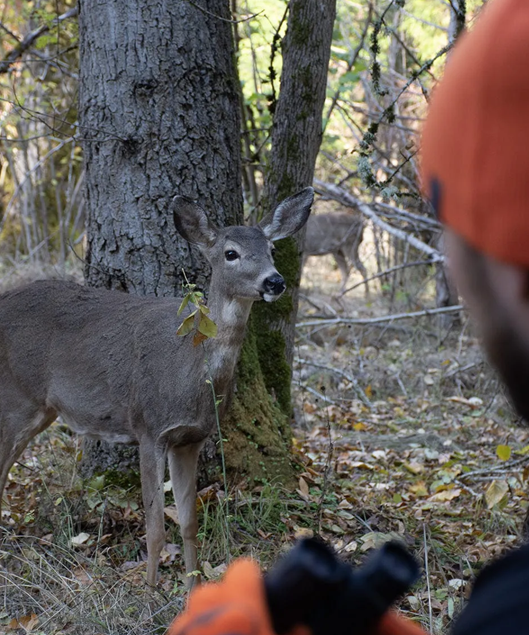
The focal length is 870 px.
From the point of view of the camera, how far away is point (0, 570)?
4.26 metres

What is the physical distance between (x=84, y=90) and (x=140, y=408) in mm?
1971

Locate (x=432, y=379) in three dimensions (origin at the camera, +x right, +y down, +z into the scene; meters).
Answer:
(1.66, 0.61, 8.64)

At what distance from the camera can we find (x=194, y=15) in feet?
16.4

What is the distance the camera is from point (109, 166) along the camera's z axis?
509 cm

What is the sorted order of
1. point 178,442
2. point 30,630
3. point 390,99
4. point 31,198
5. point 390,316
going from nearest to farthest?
point 30,630, point 178,442, point 390,316, point 390,99, point 31,198

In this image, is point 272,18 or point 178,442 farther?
point 272,18

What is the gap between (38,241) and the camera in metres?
12.9

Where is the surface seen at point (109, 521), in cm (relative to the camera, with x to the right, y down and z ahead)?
(-85, 112, 482)

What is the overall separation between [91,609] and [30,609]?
0.42 m

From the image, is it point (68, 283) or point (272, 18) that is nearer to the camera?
point (68, 283)

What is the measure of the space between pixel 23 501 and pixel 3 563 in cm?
75

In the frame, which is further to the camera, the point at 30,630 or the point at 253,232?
the point at 253,232

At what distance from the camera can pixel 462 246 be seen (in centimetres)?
96

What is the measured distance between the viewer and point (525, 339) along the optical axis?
2.96ft

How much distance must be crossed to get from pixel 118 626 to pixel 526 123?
3.22 meters

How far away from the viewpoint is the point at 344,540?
467cm

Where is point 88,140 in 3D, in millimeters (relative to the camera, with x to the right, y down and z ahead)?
(-1015, -1024, 5034)

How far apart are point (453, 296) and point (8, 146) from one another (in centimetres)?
655

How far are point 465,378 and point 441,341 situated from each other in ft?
4.72

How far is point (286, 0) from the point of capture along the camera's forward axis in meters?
6.55

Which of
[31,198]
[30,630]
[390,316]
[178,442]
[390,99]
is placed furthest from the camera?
[31,198]

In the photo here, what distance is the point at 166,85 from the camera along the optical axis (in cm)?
497
